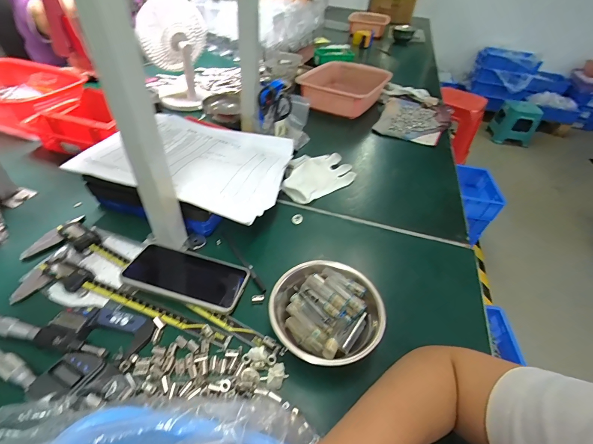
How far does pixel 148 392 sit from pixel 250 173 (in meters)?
0.32

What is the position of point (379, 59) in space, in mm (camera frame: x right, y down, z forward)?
(483, -949, 1761)

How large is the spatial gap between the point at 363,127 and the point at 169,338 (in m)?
0.70

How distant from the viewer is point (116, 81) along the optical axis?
0.914ft

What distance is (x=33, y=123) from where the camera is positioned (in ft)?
1.90

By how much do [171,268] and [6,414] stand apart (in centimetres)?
24.5

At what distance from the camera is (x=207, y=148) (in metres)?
0.55

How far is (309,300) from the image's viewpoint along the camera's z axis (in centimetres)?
36.5

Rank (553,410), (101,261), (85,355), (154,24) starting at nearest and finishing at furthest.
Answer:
(553,410), (85,355), (101,261), (154,24)

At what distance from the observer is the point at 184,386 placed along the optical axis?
1.022ft

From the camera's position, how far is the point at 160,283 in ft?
1.56

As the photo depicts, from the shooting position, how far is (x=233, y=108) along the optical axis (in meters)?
0.76

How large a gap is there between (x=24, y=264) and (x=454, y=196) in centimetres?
70.9

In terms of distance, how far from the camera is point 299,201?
0.54 m

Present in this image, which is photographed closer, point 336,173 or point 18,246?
point 18,246

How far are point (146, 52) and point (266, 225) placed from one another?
24.59 inches

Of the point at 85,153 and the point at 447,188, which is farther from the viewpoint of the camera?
the point at 447,188

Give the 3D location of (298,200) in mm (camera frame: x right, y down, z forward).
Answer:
(3, -38, 546)

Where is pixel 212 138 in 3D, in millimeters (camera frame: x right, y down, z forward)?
(-159, -158, 572)

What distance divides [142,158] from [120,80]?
3.35 inches

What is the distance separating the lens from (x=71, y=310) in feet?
1.16

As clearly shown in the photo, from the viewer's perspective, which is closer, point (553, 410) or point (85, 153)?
point (553, 410)

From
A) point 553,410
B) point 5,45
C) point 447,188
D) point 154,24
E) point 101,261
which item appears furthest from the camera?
point 5,45
